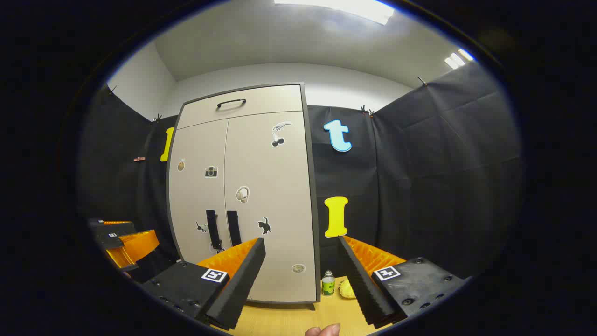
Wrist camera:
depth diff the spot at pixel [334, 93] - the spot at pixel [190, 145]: 109.8 centimetres
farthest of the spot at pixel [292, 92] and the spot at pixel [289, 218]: The spot at pixel [292, 92]
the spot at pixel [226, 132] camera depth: 46.5 centimetres
